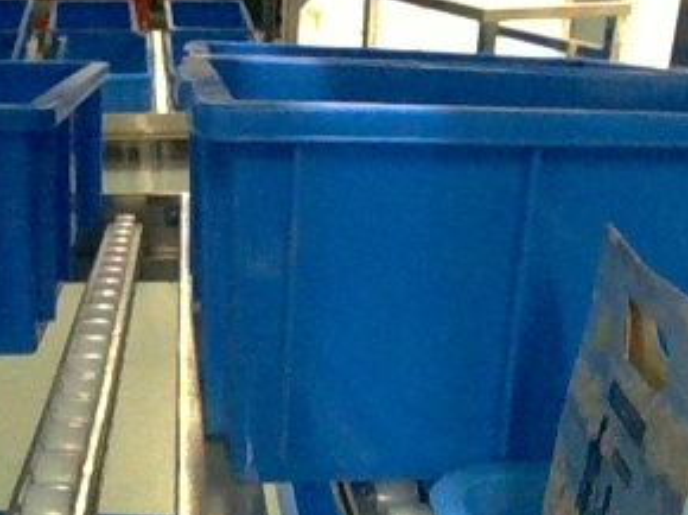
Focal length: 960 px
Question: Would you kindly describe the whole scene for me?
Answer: Blue plastic bins stand on metal racking fitted with roller tracks, with a large one filling much of the view and others to the left and in the background. A greyish, worn-looking flat piece with a cut-out hole and dark markings is at the lower right. The background at the upper right is very bright, with some metal framing in front of it.

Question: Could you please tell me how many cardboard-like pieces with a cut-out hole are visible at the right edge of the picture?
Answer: There is one such piece at the right edge.

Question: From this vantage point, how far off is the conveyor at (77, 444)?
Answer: roughly 53.0 cm

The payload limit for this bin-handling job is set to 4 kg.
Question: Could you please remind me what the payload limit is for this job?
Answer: The payload limit for this job is 4 kg.

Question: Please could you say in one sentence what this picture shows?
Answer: It shows a close view of blue plastic bins on a rack with roller tracks, with a marked, greyish flat piece at the lower right.

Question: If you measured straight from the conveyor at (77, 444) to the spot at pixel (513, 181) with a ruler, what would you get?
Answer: roughly 29.0 cm

